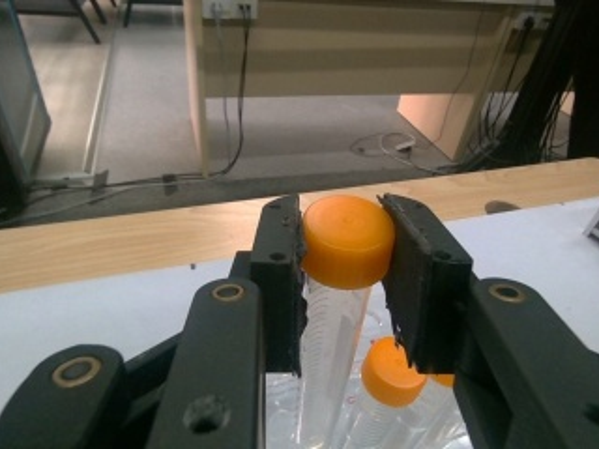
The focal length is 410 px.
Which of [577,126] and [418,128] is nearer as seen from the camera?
[577,126]

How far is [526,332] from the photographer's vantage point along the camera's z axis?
6.2cm

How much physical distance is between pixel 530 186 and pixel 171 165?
1432 mm

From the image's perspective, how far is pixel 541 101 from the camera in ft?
4.37

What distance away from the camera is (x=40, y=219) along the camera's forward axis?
4.378 ft

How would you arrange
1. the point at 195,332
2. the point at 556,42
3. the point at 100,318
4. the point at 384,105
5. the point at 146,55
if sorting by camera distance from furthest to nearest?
the point at 146,55, the point at 384,105, the point at 556,42, the point at 100,318, the point at 195,332

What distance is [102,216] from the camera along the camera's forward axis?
1385mm

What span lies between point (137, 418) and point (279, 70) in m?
1.45

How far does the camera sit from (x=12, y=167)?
1.18m

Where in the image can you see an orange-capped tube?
(343, 246)

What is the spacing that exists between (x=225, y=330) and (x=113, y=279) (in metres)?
0.28

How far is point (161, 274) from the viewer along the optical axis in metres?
0.32

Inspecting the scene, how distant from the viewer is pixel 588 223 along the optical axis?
0.40 m

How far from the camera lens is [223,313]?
2.61 inches

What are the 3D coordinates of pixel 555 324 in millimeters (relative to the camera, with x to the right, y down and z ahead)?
(40, 16, 64)

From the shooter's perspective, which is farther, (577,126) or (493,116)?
(493,116)

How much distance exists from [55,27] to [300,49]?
257.8cm

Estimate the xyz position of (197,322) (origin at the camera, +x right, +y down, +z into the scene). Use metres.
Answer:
(-0.016, 0.016, 0.064)
